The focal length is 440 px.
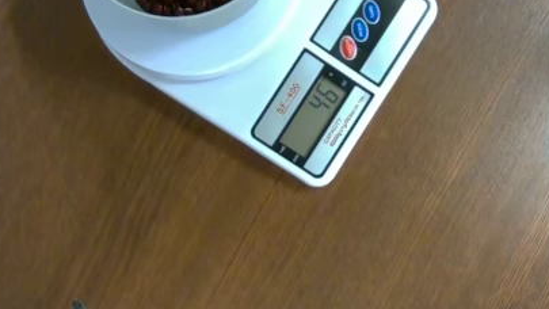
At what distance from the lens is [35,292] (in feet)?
1.03

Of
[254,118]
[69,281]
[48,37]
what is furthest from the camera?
[48,37]

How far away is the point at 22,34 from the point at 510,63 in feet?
1.15

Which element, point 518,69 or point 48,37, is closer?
point 518,69

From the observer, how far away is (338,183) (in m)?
0.30

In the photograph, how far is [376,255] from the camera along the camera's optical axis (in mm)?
295

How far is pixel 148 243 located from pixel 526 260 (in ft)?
0.86

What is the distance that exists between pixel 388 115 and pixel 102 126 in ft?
0.67

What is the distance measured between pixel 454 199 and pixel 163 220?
0.20m

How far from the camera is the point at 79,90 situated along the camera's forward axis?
0.33 metres

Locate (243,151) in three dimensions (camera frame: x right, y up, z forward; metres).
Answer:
(-0.021, 0.002, 0.312)

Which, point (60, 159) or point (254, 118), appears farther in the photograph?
point (60, 159)

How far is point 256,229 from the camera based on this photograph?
0.30 m

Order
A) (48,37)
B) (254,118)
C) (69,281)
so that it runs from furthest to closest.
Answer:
(48,37), (69,281), (254,118)

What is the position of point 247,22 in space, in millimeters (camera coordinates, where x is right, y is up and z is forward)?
(-16, 82, 282)

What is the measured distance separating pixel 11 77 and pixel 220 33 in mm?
168

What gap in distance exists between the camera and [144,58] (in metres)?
0.28

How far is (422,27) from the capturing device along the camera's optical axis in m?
0.30

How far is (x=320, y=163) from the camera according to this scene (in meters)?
0.29

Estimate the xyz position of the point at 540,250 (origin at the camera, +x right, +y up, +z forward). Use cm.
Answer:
(18.2, -6.5, 28.4)

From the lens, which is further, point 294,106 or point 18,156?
point 18,156

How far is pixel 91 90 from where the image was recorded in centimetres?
32.9

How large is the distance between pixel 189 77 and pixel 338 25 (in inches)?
4.07
